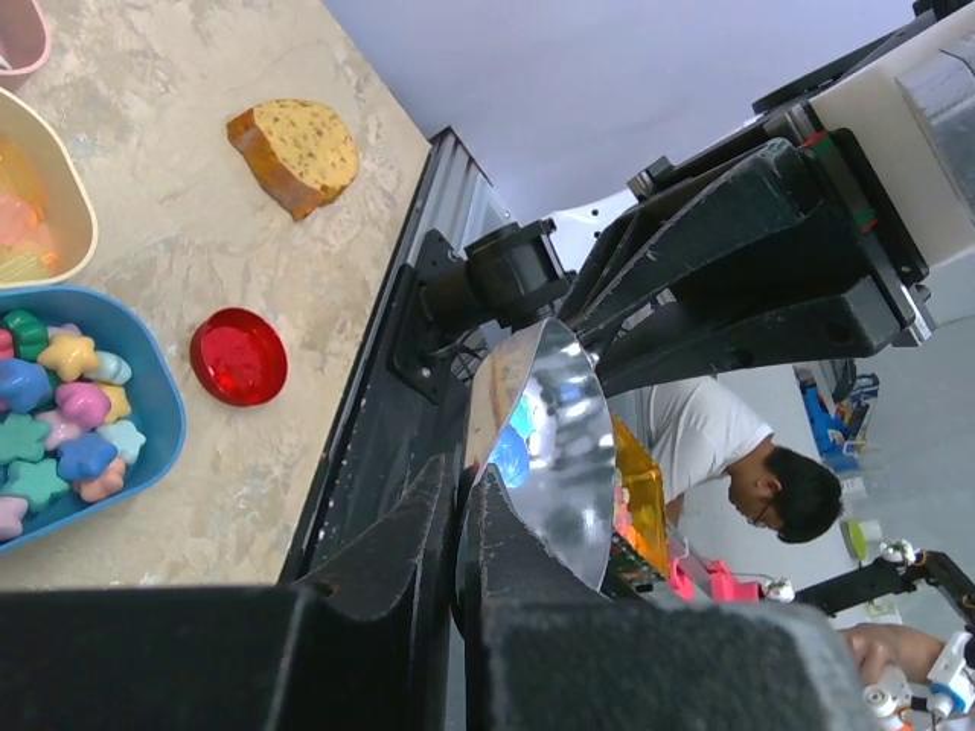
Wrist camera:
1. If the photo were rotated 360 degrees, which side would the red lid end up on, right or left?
left
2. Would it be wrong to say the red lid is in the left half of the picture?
no
